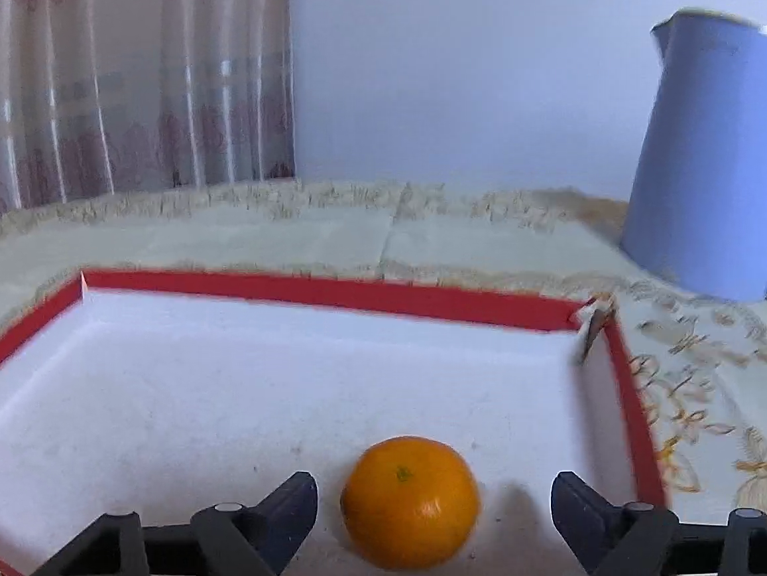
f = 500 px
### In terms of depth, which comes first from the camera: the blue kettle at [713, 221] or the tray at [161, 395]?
The tray.

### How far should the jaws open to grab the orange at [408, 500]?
41 millimetres.

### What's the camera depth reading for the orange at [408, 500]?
138 millimetres.

